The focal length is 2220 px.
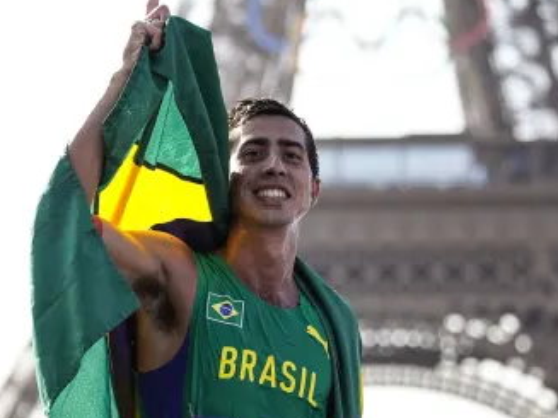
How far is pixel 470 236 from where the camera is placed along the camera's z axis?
134ft

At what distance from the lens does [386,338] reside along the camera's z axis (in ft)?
139

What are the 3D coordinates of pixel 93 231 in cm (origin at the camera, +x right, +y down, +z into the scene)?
(-36, 4, 423)

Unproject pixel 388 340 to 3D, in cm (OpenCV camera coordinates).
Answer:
(209, 252, 4245)

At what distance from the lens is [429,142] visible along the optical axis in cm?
4195

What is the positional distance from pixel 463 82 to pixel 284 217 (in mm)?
39976

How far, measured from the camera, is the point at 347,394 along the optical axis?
462 cm

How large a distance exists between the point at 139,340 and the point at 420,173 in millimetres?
37617

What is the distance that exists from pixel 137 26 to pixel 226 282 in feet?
1.84

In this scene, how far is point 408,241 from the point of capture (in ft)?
135

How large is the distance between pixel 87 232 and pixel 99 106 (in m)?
0.32

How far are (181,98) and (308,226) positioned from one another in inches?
1441

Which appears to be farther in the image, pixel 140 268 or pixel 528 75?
pixel 528 75

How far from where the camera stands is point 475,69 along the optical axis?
42735mm

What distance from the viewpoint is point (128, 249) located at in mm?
4369

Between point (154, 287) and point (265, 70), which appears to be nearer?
point (154, 287)

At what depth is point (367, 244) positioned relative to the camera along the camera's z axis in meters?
41.0

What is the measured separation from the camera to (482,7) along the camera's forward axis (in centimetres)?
4216

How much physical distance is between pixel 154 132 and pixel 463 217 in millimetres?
36403

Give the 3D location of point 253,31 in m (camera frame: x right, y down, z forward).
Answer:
(-0.49, -3.39, 42.38)

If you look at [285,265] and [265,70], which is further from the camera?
[265,70]
